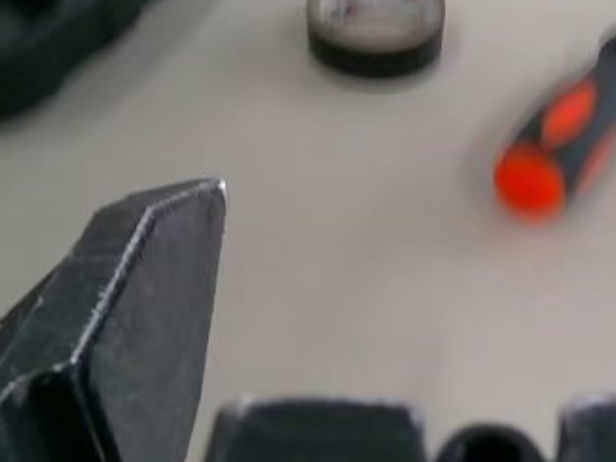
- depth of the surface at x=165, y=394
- 0.079 m
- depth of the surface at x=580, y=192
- 0.205 m
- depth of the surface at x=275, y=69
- 0.255 m
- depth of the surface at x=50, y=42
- 0.247 m
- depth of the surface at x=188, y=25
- 0.272 m
